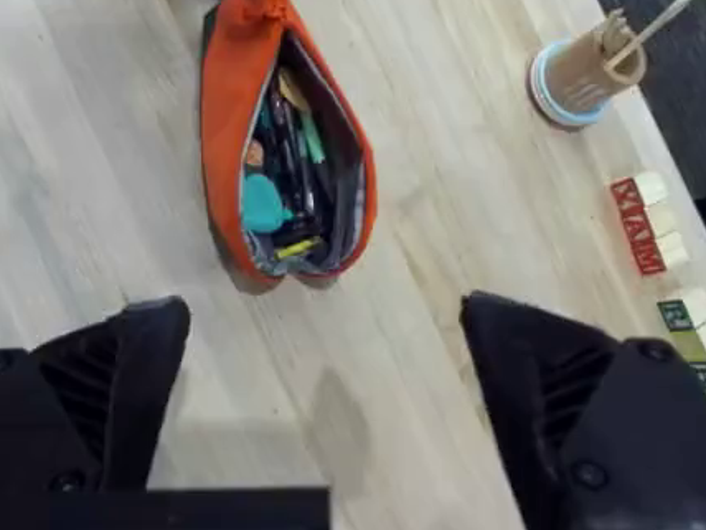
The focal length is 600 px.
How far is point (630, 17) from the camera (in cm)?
177.4
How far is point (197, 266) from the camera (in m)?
0.448
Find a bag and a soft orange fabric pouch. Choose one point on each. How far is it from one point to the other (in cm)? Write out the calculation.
Bag: at (289, 170), depth: about 43.9 cm
Soft orange fabric pouch: at (256, 37), depth: about 39.6 cm
Difference across the image: about 8.3 cm
Depth difference = 43.9 - 39.6 = 4.3 cm
Straight-line distance = sqrt(difference across the image^2 + depth difference^2) = sqrt(8.3^2 + 4.3^2) = 9.3 cm
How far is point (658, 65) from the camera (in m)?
1.784
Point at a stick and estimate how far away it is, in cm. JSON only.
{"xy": [670, 12], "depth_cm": 48.7}
